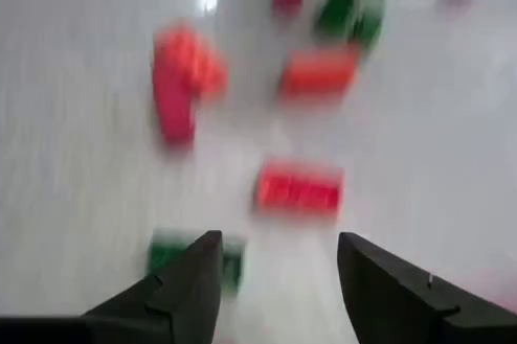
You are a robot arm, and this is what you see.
To drag a selection box from the center of the orange-red block at (319, 71) to the center of the red block at (300, 187) in top-origin pixel coordinates, would the y displacement be positive or negative?
Positive.
When listing objects in order starting from the image's right edge, does the orange-red block at (319, 71) come before or after the gripper?
Before.
Which of the red block at (300, 187) or the orange-red block at (319, 71) has the larger y coordinate if y increases upward in the image?
The orange-red block.
